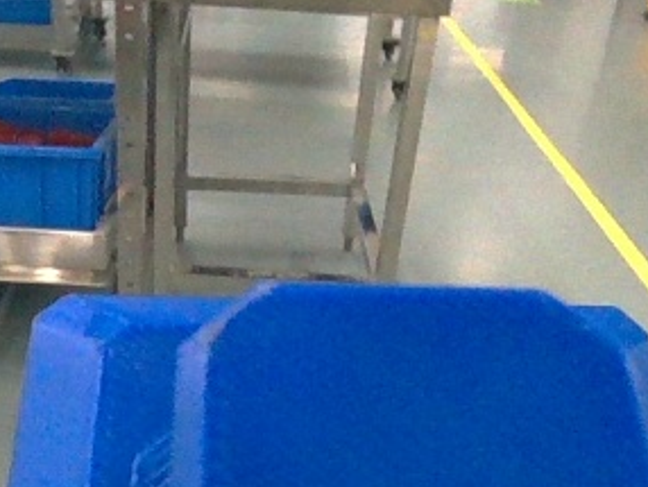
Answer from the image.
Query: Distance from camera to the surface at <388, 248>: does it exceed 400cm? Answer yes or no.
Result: no
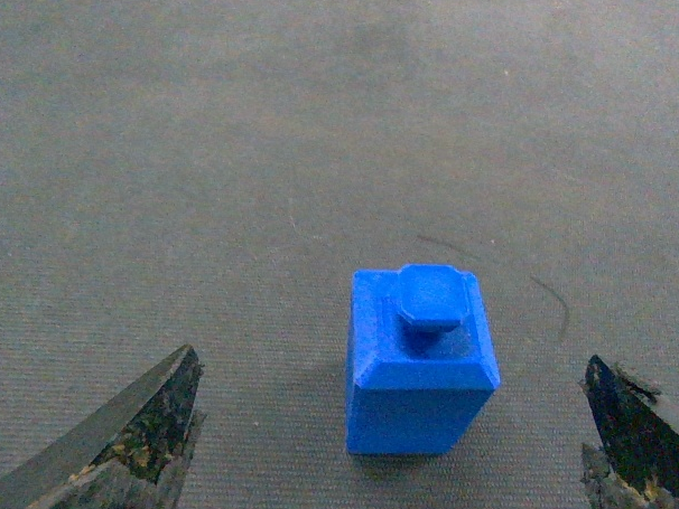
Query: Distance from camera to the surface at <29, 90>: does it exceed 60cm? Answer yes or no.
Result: no
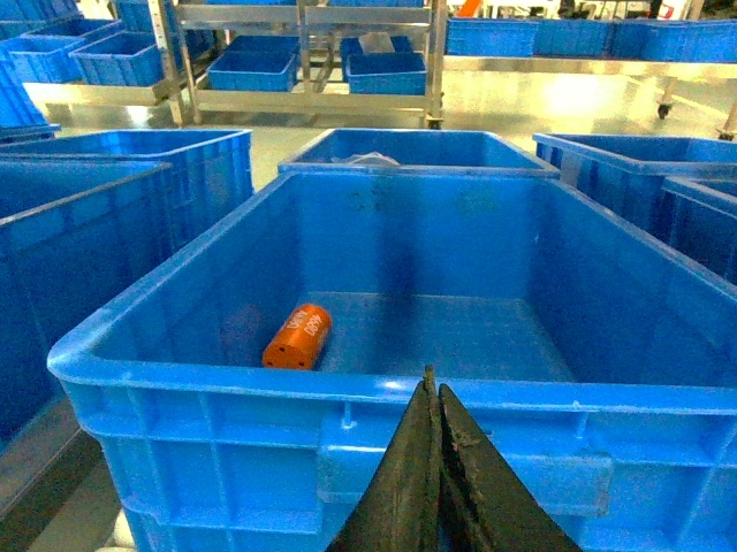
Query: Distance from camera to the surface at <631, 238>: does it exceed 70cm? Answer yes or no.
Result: no
